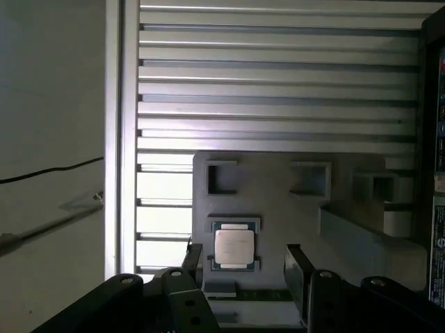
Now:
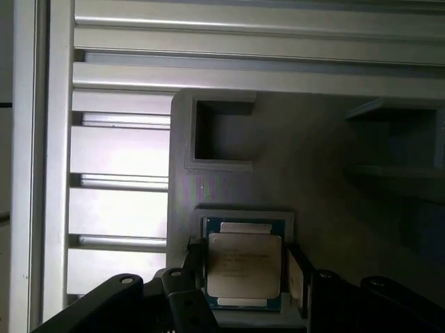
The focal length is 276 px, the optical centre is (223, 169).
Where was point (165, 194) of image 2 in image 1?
[191, 209]
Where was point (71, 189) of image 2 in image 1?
[137, 207]
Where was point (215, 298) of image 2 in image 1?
[219, 264]
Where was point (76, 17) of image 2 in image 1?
[139, 112]
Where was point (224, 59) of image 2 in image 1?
[221, 133]
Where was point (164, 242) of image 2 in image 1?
[190, 235]
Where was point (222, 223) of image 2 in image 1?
[222, 224]
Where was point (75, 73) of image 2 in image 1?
[138, 142]
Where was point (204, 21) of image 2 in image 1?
[209, 112]
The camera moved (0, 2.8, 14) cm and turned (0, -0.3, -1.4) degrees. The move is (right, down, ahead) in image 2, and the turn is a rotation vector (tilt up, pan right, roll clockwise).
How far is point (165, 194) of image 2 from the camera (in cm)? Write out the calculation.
Match in image 1: (191, 209)
Lens distortion: small
Corrected for the turn = (191, 209) rotated by (0, 0.3, 1.4) degrees = (191, 208)
Shift in x = 191 − 165 = 26 px
Pixels from centre = 191 − 223 = -32 px
Depth = (focal length × move right − pixels from centre × move ahead) ÷ shift = (276 × 0 − (-32) × 14) ÷ 26 = (0 − (-448)) ÷ 26 = 448 ÷ 26 = 17.2 cm
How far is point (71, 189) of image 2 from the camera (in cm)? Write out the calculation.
Match in image 1: (137, 207)
Lens distortion: small
Corrected for the turn = (137, 207) rotated by (0, 0.3, 1.4) degrees = (138, 205)
Shift in x = 138 − 71 = 67 px
Pixels from centre = 138 − 223 = -85 px
Depth = (focal length × move right − pixels from centre × move ahead) ÷ shift = (276 × 0 − (-85) × 14) ÷ 67 = (0 − (-1190)) ÷ 67 = 1190 ÷ 67 = 17.8 cm
